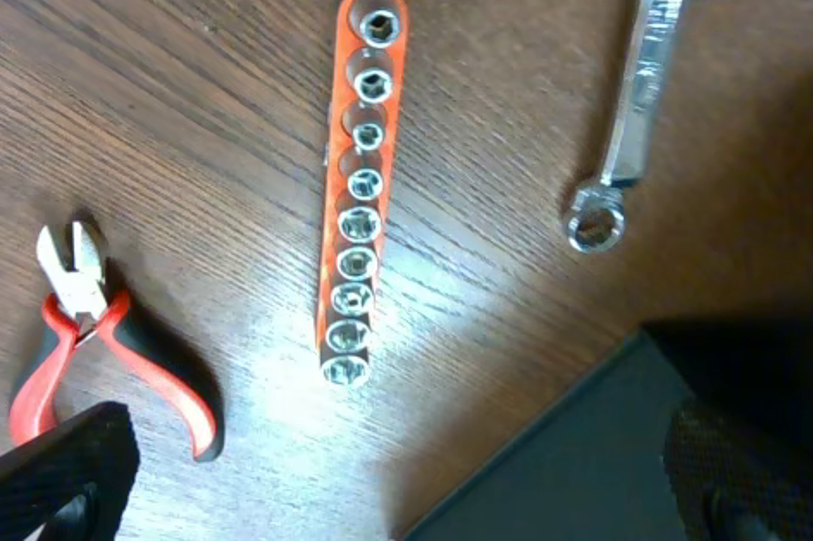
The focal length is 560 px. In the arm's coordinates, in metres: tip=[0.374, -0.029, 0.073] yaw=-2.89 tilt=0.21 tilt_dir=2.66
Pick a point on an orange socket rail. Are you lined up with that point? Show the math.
Orange socket rail: at (371, 35)
Where the gripper would land: (364, 224)
Error right in the picture ≈ 0.003 m
Error up in the picture ≈ 0.049 m
Picture right, in the arm's axes = (cos(yaw), sin(yaw)) = (cos(-2.89), sin(-2.89)) = (-0.969, -0.249)
Picture up, in the arm's axes = (-sin(yaw), cos(yaw)) = (0.249, -0.969)
Move = error right × picture right + error up × picture up = 0.003 × (-0.969, -0.249) + 0.049 × (0.249, -0.969) = (0.009, -0.048) m
Target = tip + move = (0.374, -0.029) + (0.009, -0.048) = (0.383, -0.077) m
Distance to move = √(0.009² + (-0.048)²) = 0.049 m
Lined up (within 0.02 m)? 0.049 ≥ 0.02, so no
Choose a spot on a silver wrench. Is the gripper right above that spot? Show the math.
Silver wrench: at (593, 219)
Where the gripper would land: (364, 224)
Error right in the picture ≈ 0.072 m
Error up in the picture ≈ -0.012 m
Picture right, in the arm's axes = (cos(yaw), sin(yaw)) = (cos(-2.89), sin(-2.89)) = (-0.969, -0.249)
Picture up, in the arm's axes = (-sin(yaw), cos(yaw)) = (0.249, -0.969)
Move = error right × picture right + error up × picture up = 0.072 × (-0.969, -0.249) + (-0.012) × (0.249, -0.969) = (-0.073, -0.006) m
Target = tip + move = (0.374, -0.029) + (-0.073, -0.006) = (0.301, -0.035) m
Distance to move = √((-0.073)² + (-0.006)²) = 0.073 m
Lined up (within 0.02 m)? 0.073 ≥ 0.02, so no
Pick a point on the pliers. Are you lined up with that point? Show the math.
Pliers: at (71, 266)
Where the gripper would land: (364, 224)
Error right in the picture ≈ -0.082 m
Error up in the picture ≈ -0.015 m
Picture right, in the arm's axes = (cos(yaw), sin(yaw)) = (cos(-2.89), sin(-2.89)) = (-0.969, -0.249)
Picture up, in the arm's axes = (-sin(yaw), cos(yaw)) = (0.249, -0.969)
Move = error right × picture right + error up × picture up = -0.082 × (-0.969, -0.249) + (-0.015) × (0.249, -0.969) = (0.076, 0.035) m
Target = tip + move = (0.374, -0.029) + (0.076, 0.035) = (0.450, 0.006) m
Distance to move = √(0.076² + 0.035²) = 0.084 m
Lined up (within 0.02 m)? 0.084 ≥ 0.02, so no
